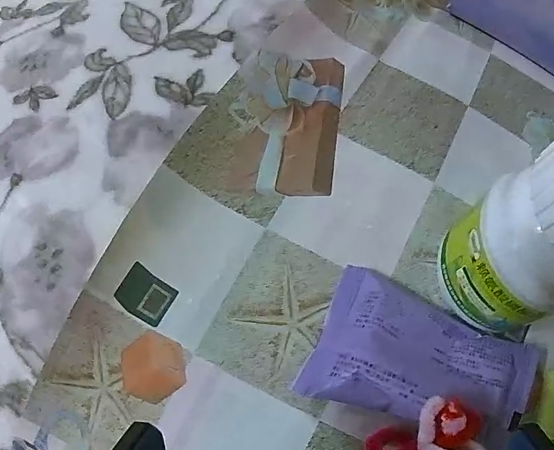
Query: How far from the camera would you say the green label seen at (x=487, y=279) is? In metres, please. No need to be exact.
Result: Estimated at 0.15 metres.
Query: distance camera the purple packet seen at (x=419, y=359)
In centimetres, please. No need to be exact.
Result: Estimated at 16 centimetres.
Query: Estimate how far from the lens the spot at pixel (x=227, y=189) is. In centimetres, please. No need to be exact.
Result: It's roughly 21 centimetres from the lens.
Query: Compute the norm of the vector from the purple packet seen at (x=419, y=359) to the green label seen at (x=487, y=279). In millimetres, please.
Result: Looks like 46 millimetres.
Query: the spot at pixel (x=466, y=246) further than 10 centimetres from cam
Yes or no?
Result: yes
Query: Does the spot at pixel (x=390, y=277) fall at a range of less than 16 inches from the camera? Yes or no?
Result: yes
